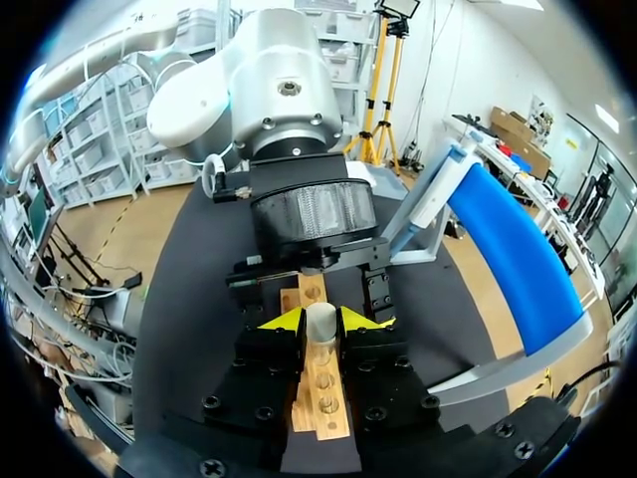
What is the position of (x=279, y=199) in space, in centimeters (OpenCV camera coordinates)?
(-1.9, -1.4, 8.8)

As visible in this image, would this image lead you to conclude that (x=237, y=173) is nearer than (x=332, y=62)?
Yes

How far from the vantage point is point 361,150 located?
1780 mm

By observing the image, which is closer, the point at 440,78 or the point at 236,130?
the point at 236,130

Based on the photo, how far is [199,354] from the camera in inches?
10.26

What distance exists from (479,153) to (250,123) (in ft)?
10.815

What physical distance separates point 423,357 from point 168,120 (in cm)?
47.5

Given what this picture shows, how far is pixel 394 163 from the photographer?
7.047ft

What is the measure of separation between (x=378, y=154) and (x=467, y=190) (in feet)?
6.276

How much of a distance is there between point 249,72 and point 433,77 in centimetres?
263.3

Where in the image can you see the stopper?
(321, 324)

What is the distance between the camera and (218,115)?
0.173 metres

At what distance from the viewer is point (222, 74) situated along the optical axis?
0.485ft

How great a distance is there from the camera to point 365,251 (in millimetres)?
158

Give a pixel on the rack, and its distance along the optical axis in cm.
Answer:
(319, 399), 17.5 cm

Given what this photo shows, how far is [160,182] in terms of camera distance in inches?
67.98

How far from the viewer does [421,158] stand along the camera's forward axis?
2.508 meters

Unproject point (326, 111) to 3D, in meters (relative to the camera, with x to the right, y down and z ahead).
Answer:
(0.003, -0.091, 0.140)

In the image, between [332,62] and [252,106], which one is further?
[332,62]
